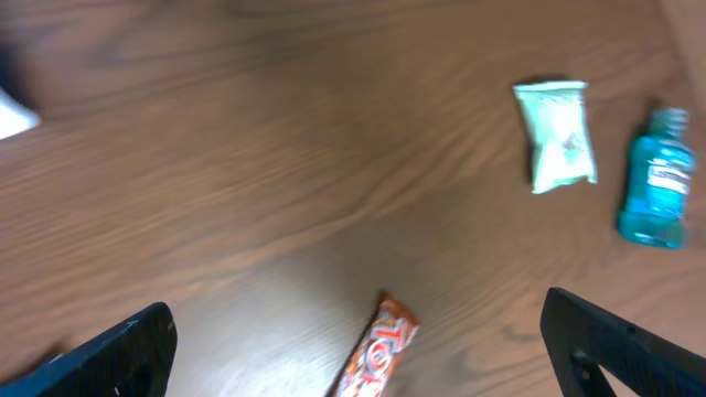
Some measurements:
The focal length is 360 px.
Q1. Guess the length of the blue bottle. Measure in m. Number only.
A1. 0.180

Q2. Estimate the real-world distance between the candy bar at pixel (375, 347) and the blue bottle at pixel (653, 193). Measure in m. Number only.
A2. 0.386

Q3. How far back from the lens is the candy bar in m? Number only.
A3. 0.371

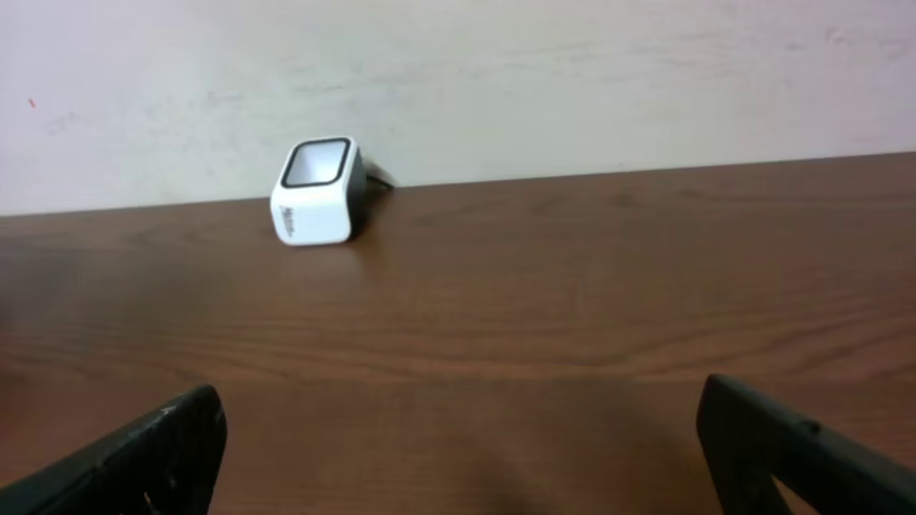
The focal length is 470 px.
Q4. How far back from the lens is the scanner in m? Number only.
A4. 0.484

